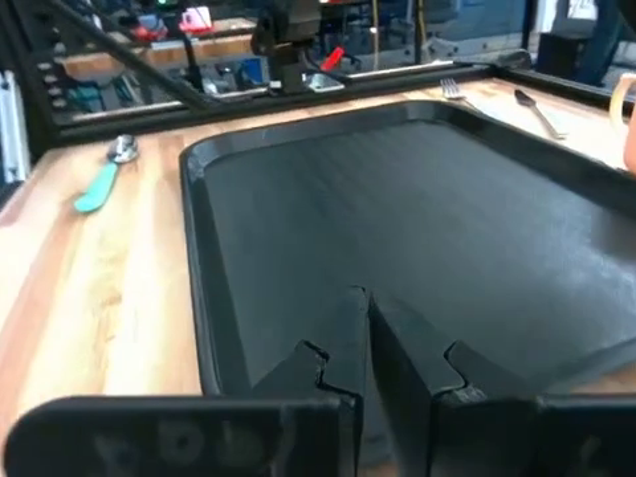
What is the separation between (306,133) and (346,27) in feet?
13.896

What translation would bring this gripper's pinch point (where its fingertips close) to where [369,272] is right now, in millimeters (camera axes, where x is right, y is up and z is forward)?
(21, -5, 188)

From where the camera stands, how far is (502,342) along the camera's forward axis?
229 mm

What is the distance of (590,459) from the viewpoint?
0.116 feet

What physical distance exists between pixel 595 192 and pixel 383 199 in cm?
18.0

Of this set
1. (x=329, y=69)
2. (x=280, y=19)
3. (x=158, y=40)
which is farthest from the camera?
(x=158, y=40)

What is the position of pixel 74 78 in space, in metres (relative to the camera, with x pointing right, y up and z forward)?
(-0.818, 0.538, 1.469)

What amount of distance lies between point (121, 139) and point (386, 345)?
1.836ft

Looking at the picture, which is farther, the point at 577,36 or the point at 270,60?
the point at 577,36

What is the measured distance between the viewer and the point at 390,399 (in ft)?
0.268

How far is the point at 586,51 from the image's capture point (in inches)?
117.06

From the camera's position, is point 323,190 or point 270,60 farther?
point 270,60

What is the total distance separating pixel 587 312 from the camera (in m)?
0.241

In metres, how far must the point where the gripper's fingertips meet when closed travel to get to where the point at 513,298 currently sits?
0.183

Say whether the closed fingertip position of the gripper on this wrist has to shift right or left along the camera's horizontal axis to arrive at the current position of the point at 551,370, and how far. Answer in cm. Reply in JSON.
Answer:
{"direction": "right", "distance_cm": 10.2}

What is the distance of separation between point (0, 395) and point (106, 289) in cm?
9.2

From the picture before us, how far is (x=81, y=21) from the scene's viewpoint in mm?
554

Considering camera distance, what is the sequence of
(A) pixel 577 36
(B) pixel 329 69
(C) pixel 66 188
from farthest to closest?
1. (A) pixel 577 36
2. (B) pixel 329 69
3. (C) pixel 66 188

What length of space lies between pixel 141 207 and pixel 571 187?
0.400 meters

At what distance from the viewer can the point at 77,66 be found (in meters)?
1.453

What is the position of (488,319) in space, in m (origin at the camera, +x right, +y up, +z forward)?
(0.098, -0.047, 0.245)

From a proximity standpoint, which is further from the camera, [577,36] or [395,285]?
[577,36]

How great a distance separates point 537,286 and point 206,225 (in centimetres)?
25.7

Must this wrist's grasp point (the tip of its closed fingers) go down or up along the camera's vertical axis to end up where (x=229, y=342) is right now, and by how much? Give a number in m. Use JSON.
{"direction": "down", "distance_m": 0.042}

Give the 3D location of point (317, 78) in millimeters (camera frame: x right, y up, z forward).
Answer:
(0, 267, 718)

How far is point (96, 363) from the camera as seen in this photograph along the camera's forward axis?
0.249m

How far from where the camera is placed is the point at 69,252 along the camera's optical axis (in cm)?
36.4
